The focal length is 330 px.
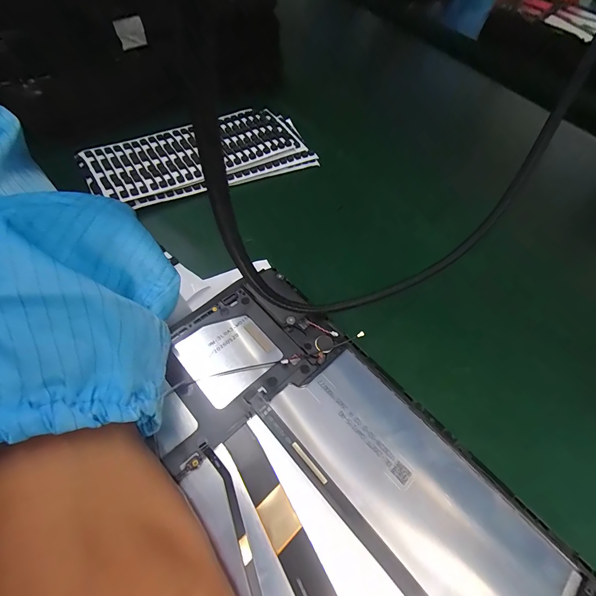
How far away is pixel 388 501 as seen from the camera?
0.462 feet

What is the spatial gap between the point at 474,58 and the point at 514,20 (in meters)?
0.063

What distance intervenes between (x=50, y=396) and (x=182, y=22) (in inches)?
10.51

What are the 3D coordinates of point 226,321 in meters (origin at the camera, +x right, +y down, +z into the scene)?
(-0.039, 0.013, 0.178)

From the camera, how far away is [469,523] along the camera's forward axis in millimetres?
138

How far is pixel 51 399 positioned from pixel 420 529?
0.486ft

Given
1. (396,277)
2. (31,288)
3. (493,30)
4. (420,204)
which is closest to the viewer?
(31,288)

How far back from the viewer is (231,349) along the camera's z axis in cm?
17.0

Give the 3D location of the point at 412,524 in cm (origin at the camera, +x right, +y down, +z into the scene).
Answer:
(4.8, 9.5, 13.7)

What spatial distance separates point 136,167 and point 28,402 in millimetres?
201

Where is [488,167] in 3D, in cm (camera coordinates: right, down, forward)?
(40.6, -27.9, 69.7)

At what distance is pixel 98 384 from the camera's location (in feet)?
0.374

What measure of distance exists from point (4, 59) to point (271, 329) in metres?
0.224

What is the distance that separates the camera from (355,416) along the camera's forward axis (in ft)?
0.520

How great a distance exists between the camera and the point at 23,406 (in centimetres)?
10.1

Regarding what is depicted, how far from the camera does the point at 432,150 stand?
0.631m

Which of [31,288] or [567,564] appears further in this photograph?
[567,564]

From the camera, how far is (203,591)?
0.097m

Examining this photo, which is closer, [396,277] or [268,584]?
[268,584]

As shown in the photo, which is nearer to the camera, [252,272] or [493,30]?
[252,272]

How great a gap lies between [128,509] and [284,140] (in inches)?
10.75

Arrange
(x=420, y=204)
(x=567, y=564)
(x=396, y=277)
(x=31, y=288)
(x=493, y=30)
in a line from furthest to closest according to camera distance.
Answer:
1. (x=396, y=277)
2. (x=420, y=204)
3. (x=493, y=30)
4. (x=567, y=564)
5. (x=31, y=288)

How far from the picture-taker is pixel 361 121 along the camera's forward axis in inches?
19.98
